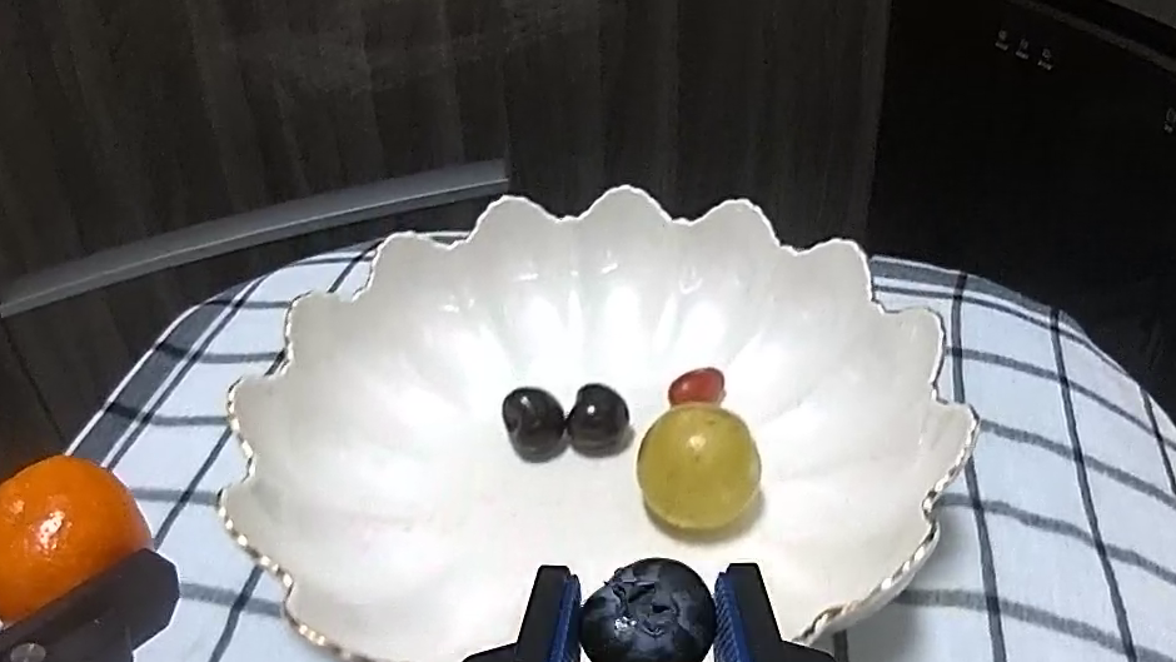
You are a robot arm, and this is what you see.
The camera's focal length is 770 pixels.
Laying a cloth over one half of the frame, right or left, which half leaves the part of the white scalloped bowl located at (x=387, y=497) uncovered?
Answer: right
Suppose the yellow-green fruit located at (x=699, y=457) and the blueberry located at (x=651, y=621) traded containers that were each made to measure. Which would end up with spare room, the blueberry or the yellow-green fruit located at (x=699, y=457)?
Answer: the blueberry
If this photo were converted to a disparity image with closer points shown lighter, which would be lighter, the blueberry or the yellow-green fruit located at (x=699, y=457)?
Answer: the blueberry
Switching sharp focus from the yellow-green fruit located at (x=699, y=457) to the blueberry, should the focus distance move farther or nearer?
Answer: nearer
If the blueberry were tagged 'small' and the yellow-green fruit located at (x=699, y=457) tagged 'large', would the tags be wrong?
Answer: no
